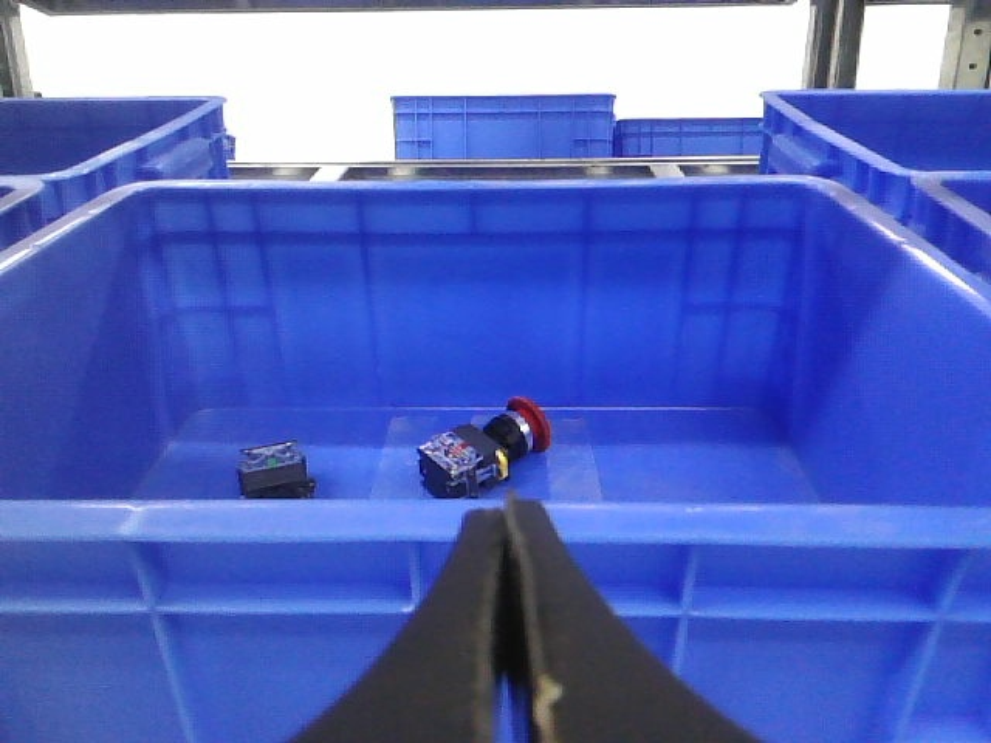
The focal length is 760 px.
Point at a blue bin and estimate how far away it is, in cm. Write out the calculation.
Position in the image: (438, 127)
Edges: (395, 128), (614, 126)
Span in the image = sqrt((614 - 395)^2 + (128 - 126)^2) = 219 px
Actual span ≈ 42.8 cm
Distance = focal length * actual span / span in the image = 760 * 42.8 / 219 = 148.5 cm
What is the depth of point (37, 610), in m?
0.200
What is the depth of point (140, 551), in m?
0.194
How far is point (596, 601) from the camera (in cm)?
8.5
